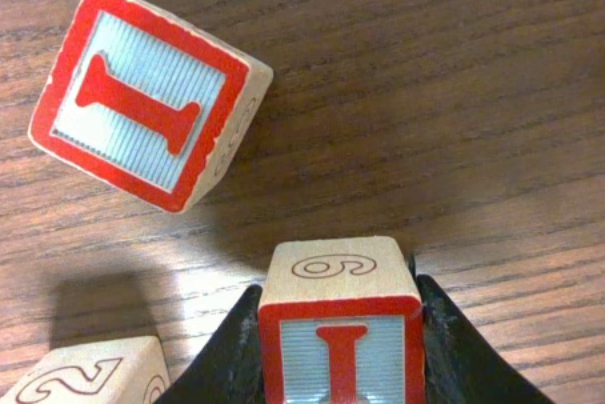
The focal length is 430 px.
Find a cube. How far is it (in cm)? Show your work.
Pixel: (152, 96)
Opposite edges: (105, 181), (184, 23)
Size in pixels = sqrt((184 - 105)^2 + (181 - 23)^2) = 177 px
Actual size: about 3.0 cm
Depth = focal length * actual size / size in pixels = 430 * 3.0 / 177 = 7.3 cm
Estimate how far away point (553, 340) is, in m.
0.11
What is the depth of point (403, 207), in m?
0.11
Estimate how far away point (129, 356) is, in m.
0.10
